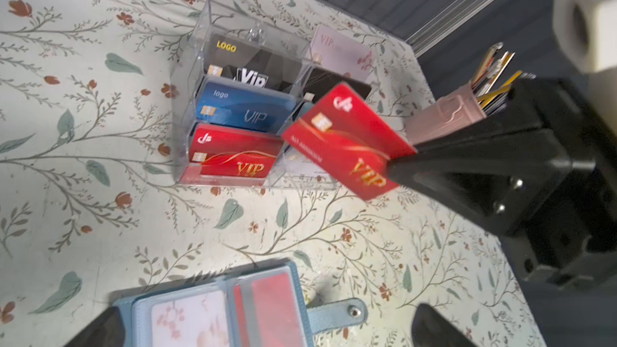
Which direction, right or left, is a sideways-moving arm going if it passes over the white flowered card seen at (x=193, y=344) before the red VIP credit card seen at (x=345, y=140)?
right
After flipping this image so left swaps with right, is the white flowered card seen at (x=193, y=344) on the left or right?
right
